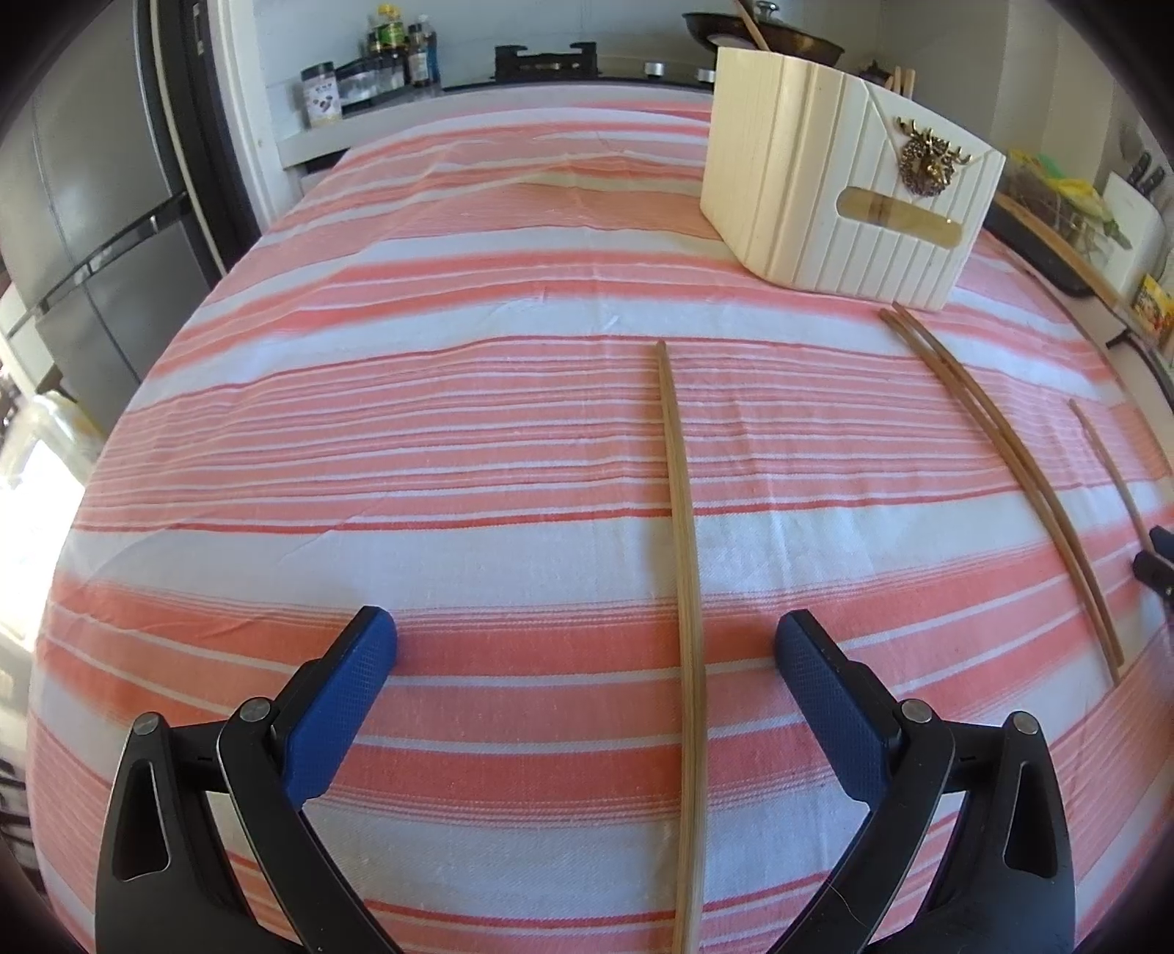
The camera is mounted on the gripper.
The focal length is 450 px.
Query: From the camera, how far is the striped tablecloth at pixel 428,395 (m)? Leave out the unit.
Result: 0.157
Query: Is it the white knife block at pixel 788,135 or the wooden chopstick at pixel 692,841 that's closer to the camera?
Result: wooden chopstick
